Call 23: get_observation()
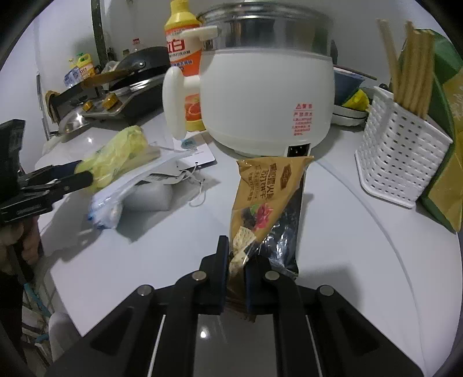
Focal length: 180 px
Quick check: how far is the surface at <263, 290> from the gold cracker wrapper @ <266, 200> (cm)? ~5.8 cm
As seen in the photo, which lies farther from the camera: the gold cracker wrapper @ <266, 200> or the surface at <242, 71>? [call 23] the surface at <242, 71>
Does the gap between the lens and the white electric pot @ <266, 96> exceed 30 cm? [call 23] no
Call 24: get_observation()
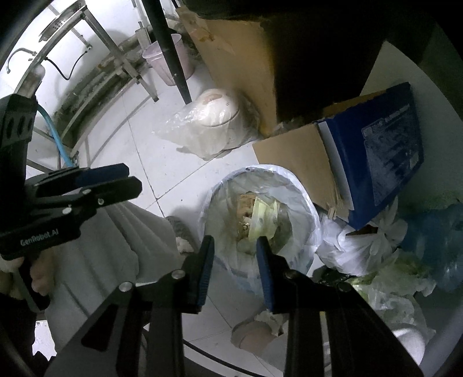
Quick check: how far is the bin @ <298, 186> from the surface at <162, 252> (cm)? ~32.1 cm
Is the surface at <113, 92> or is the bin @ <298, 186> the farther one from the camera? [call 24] the surface at <113, 92>
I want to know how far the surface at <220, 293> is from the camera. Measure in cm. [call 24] ~56.6 cm
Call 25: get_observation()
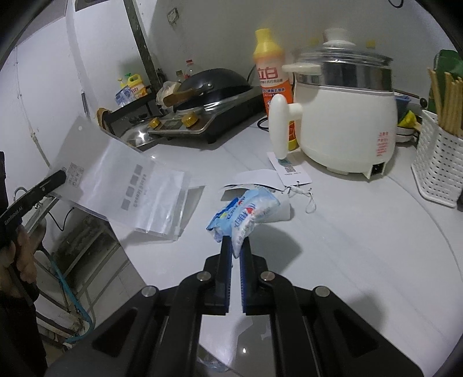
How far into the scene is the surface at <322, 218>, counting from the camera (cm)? ~19.8 cm
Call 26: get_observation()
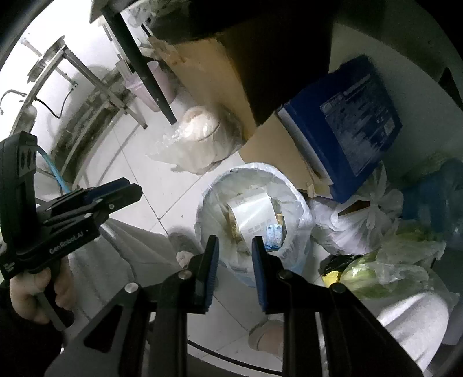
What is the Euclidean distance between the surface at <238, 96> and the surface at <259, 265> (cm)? ~46.4 cm
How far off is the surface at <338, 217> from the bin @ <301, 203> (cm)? ~8.9 cm
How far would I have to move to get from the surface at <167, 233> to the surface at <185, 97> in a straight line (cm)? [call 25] ~29.2 cm
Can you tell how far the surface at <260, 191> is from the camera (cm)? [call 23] ~12.2 cm
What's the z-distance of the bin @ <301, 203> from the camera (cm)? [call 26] ~32.7 cm
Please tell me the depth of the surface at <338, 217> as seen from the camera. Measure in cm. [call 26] ~31.7 cm
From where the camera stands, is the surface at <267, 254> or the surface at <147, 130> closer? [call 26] the surface at <267, 254>
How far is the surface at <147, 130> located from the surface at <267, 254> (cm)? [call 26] ~106.6 cm
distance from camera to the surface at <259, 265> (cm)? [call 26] ~8.8 cm
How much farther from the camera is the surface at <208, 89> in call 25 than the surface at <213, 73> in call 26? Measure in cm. 8.4 cm
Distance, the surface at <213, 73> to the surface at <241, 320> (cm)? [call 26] ~79.8 cm
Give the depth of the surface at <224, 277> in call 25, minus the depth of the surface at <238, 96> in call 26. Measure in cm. -35.5 cm
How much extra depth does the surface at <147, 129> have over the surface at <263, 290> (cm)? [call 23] ~25.3 cm
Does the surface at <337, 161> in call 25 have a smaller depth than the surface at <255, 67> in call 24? yes
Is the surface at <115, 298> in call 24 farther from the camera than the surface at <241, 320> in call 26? no
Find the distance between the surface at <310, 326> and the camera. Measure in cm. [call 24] ~4.6 cm
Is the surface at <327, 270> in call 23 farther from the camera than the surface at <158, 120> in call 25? no
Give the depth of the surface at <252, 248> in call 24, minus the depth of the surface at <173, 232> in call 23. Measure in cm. 30.5 cm
